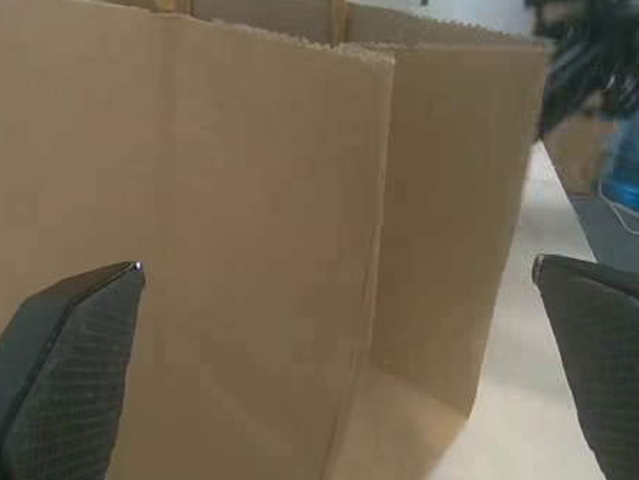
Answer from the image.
1. How far off is the spot at (335,114) from whoever took this picture, in centimetres?
9.6
2. Quick one: the spot at (453,364) nearer the lens than the spot at (290,190)? Yes or no?
no
3. What is the range offset of the spot at (349,7) behind the spot at (92,33), in centimetres?
7.1
4. Where along the depth axis is the spot at (326,326), counting from the camera, in centimetres?
11.3
5. What's the depth of the spot at (150,239) in this frame, in centimetres?
13.3
6. Not the pixel distance, the real one: how far is the spot at (335,114) from the spot at (326,326), in centimetres?
4.2
